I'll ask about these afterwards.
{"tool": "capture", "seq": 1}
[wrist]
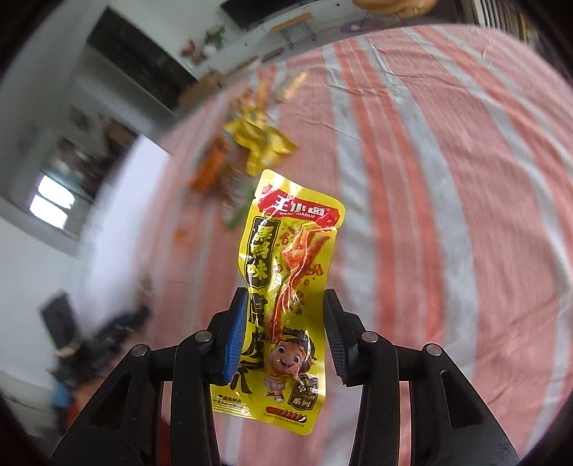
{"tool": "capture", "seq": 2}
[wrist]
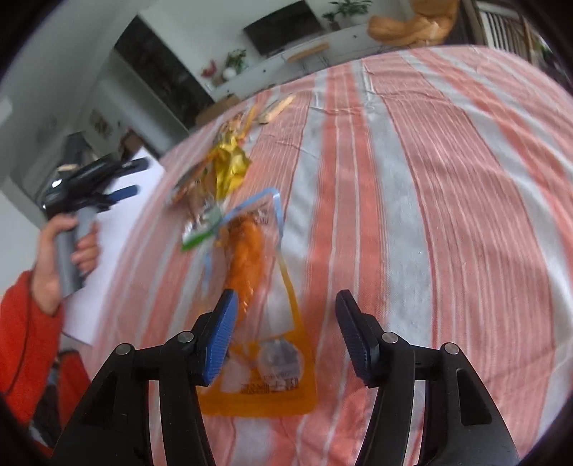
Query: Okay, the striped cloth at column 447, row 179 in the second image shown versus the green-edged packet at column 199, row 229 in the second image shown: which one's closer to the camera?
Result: The striped cloth
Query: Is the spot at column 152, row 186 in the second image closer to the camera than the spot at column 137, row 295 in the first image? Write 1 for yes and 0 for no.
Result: 0
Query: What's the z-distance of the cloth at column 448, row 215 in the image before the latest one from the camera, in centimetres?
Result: 13.6 centimeters
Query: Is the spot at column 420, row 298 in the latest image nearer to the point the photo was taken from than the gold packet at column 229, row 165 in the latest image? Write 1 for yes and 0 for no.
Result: 1
